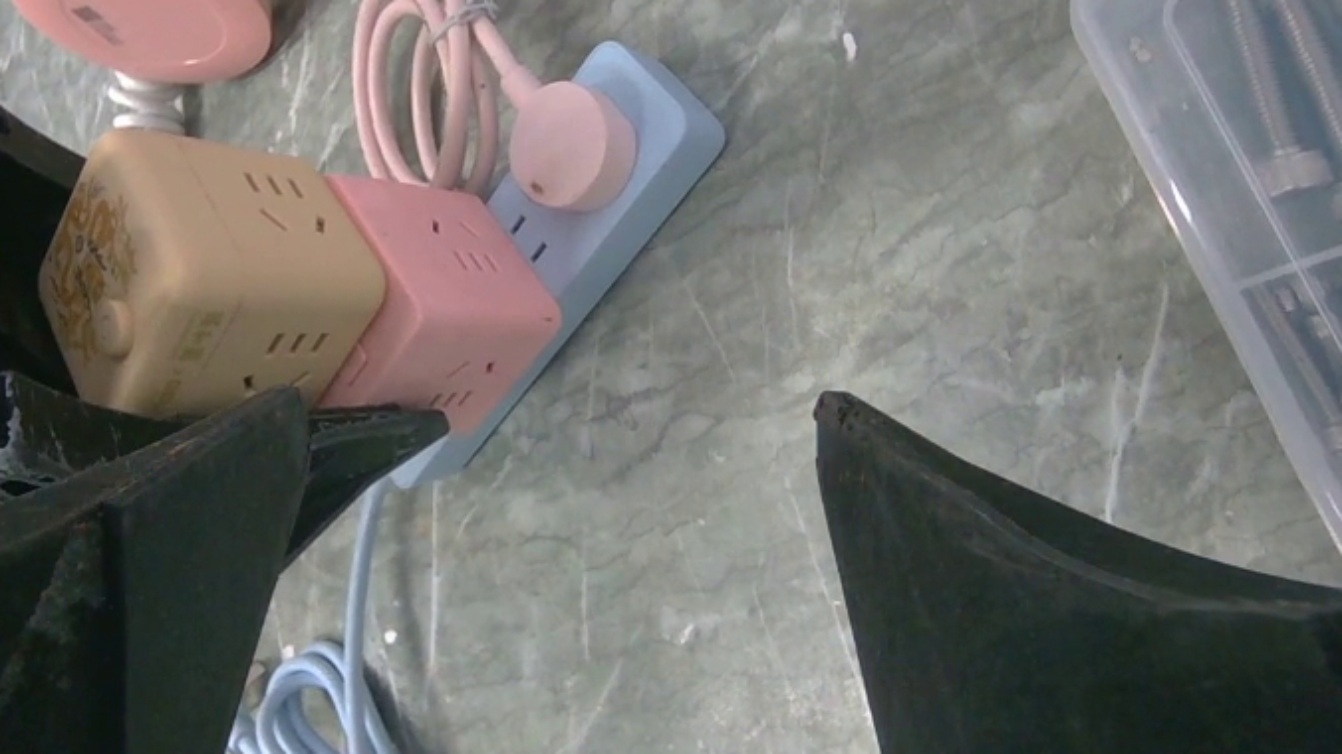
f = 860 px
- To retreat from the pink socket block at (461, 330), should a gripper at the image's centre head right or left in the picture?
- right
- If you slide a sheet of paper down over the printed photo from its top edge, which of the pink plug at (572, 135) or the pink socket block at (461, 330) gets hidden first?
- the pink plug
- If you convert top-origin pixel y to y-up coordinates using y' = height - y, which has the larger y', the pink plug or the pink socket block at (461, 330)?
- the pink plug
